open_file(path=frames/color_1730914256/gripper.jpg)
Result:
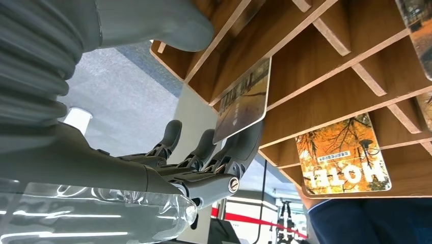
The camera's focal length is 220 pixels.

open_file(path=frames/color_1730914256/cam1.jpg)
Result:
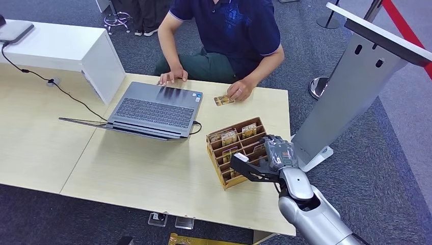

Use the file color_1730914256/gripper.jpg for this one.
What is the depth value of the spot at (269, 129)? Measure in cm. 14.7 cm
